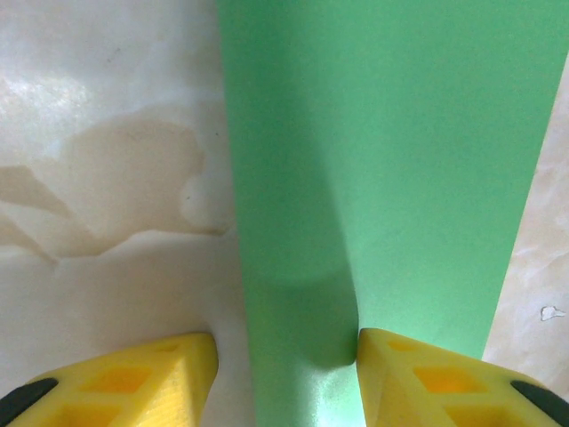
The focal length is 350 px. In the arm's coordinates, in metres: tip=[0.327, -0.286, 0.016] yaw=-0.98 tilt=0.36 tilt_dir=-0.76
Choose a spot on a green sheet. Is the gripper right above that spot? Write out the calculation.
Green sheet: at (388, 119)
Going straight down, the gripper lands at: (279, 339)
Error right in the image: about 0.026 m
Error up in the image: about 0.057 m
Image right, in the arm's axes = (cos(yaw), sin(yaw)) = (cos(-0.98), sin(-0.98)) = (0.557, -0.830)
Image up, in the arm's axes = (-sin(yaw), cos(yaw)) = (0.830, 0.557)
Move = error right * image right + error up * image up = 0.026 * (0.557, -0.830) + 0.057 * (0.830, 0.557) = (0.062, 0.010) m
Goal = tip + move = (0.327, -0.286) + (0.062, 0.010) = (0.389, -0.276) m
Length of the move = sqrt(0.062^2 + 0.010^2) = 0.063 m
Lined up (within 0.02 m)? 0.063 >= 0.02, so no
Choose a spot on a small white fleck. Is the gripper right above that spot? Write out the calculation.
Small white fleck: at (549, 311)
Going straight down, the gripper lands at: (279, 339)
Error right in the image: about 0.112 m
Error up in the image: about -0.018 m, ignoring height (the point only appears above the landing spot because of the viewpoint)
Image right, in the arm's axes = (cos(yaw), sin(yaw)) = (cos(-0.98), sin(-0.98)) = (0.557, -0.830)
Image up, in the arm's axes = (-sin(yaw), cos(yaw)) = (0.830, 0.557)
Move = error right * image right + error up * image up = 0.112 * (0.557, -0.830) + (-0.018) * (0.830, 0.557) = (0.047, -0.103) m
Goal = tip + move = (0.327, -0.286) + (0.047, -0.103) = (0.374, -0.389) m
Length of the move = sqrt(0.047^2 + (-0.103)^2) = 0.113 m
Lined up (within 0.02 m)? 0.113 >= 0.02, so no
